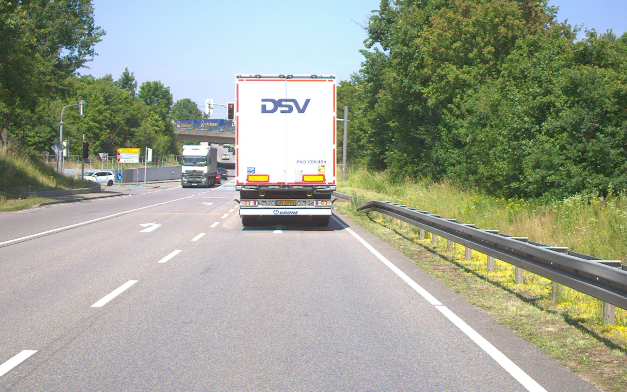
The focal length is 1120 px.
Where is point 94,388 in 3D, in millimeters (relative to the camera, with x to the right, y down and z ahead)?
(-1504, 1351, 7752)

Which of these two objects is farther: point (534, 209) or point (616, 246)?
point (534, 209)

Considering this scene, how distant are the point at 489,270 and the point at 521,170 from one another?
15.4 m

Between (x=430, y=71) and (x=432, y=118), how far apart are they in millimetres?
9991

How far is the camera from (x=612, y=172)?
2733 centimetres

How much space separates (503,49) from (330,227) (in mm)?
17536

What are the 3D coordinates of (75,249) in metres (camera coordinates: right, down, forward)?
(-4.38, 1.05, 20.75)

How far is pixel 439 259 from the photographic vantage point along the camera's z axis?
19360 mm

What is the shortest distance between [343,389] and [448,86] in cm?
4015

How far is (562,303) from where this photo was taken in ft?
40.3

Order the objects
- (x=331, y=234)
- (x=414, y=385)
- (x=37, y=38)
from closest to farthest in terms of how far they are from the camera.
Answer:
(x=414, y=385) < (x=331, y=234) < (x=37, y=38)

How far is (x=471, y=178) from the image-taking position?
4210cm

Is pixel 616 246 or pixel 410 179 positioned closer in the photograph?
pixel 616 246

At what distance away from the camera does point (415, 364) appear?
901 centimetres

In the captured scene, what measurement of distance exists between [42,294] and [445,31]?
3414 cm

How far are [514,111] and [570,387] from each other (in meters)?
27.0

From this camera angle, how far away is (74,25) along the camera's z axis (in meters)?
63.6

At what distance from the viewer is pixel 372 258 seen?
19.9 meters

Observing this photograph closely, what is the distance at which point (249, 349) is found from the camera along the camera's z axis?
9.58 metres

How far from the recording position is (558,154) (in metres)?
28.8

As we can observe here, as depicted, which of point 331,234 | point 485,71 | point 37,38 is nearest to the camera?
point 331,234

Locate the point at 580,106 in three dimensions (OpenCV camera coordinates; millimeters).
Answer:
(6955, -2197, 28886)

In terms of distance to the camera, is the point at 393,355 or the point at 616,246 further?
the point at 616,246
